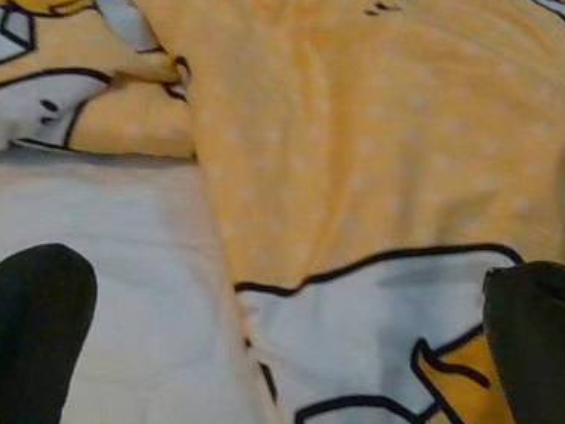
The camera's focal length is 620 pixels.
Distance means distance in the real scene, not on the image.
Distance (the spot at (497,223), the spot at (107,417)) ... 0.246 m
lens-to-spot at (107,417) distance ... 0.300 m
farther from viewpoint the spot at (136,118) vs the spot at (121,261) ... the spot at (136,118)
